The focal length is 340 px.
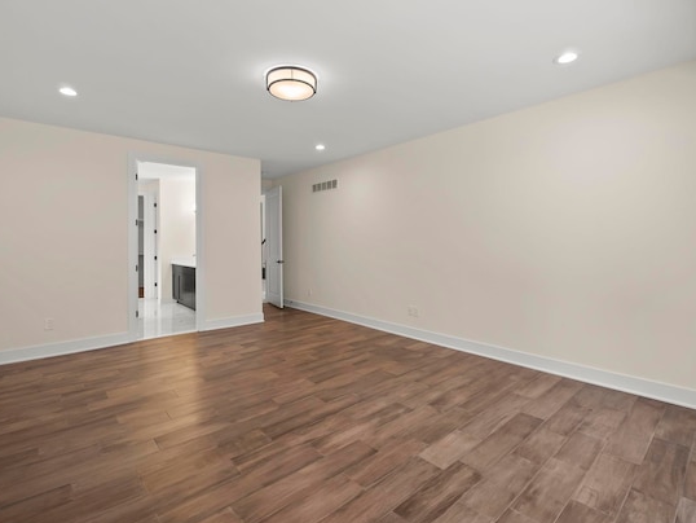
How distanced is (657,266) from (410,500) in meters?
2.74

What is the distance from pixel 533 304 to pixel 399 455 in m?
2.29

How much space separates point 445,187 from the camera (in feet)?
14.2

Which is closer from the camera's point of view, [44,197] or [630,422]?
[630,422]

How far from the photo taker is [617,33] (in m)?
2.21

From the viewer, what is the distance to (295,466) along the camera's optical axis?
2064 millimetres

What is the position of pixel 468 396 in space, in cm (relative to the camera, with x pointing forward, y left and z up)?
(295, -105, -115)

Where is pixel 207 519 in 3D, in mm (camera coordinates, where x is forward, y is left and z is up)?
(1680, 661, -1217)

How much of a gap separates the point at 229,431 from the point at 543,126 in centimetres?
394

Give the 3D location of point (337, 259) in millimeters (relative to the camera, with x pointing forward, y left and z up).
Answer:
(6060, 183, 49)

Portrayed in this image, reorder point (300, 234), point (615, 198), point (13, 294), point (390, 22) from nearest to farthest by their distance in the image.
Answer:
1. point (390, 22)
2. point (615, 198)
3. point (13, 294)
4. point (300, 234)

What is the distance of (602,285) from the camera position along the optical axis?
10.1ft

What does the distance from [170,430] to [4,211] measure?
3.42 metres

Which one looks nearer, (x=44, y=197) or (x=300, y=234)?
(x=44, y=197)

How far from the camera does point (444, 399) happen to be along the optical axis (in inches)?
114

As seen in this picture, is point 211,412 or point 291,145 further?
point 291,145

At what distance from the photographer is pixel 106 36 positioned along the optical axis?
2.26 meters

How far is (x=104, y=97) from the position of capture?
3.23 meters

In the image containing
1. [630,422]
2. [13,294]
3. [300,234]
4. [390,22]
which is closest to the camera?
[390,22]

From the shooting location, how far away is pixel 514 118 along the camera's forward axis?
3602 millimetres

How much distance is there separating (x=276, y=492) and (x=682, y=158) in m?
3.75

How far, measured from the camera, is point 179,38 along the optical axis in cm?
227

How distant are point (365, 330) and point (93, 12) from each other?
4473 mm
